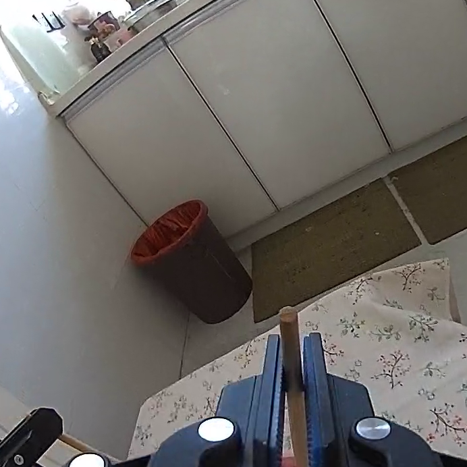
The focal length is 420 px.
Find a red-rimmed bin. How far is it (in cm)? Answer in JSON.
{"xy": [187, 256], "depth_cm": 106.8}
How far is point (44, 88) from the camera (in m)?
1.019
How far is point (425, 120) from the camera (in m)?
1.202
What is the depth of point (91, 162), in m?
1.162
